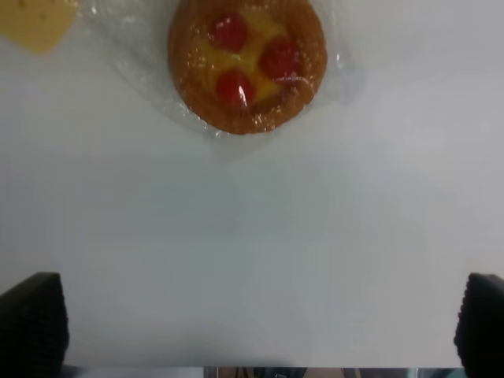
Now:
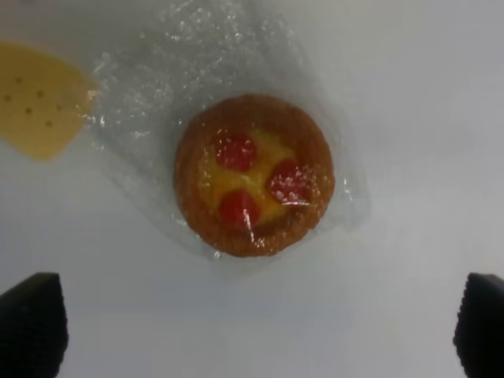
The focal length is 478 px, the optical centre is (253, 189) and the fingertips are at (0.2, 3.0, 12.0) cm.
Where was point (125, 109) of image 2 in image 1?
out of view
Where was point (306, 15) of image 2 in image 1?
out of view
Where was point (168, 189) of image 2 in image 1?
[164, 73]
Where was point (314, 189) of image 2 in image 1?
[307, 64]
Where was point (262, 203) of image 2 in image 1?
[257, 81]
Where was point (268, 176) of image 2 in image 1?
[260, 54]
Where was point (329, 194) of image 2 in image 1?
[322, 69]
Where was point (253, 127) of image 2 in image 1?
[242, 3]
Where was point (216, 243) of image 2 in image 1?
[215, 122]
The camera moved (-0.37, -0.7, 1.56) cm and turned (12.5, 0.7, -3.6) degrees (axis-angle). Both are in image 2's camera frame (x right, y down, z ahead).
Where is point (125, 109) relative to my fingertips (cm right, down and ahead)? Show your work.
Same point in image 1: out of view, so can't triangulate
Depth ≈ 23.4 cm
Right of the camera = (x - centre x) × depth / focal length = (125 - 253) × 23.4 / 478 = -6.3 cm
Down from the camera = (y - centre y) × depth / focal length = (109 - 189) × 23.4 / 478 = -3.9 cm
From the fingertips = (right, down, depth) - fingertips = (-6.3, -3.9, 23.4) - (0.2, 3.0, 12.0) = (-6.5, -6.9, 11.4) cm
Between the fingers? no
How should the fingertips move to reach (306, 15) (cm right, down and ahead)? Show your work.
Same point in image 1: out of view, so can't triangulate
Depth ≈ 22.4 cm
Right of the camera = (x - centre x) × depth / focal length = (306 - 253) × 22.4 / 478 = 2.5 cm
Down from the camera = (y - centre y) × depth / focal length = (15 - 189) × 22.4 / 478 = -8.2 cm
From the fingertips = (right, down, depth) - fingertips = (2.5, -8.2, 22.4) - (0.2, 3.0, 12.0) = (2.3, -11.2, 10.4) cm
Between the fingers? no
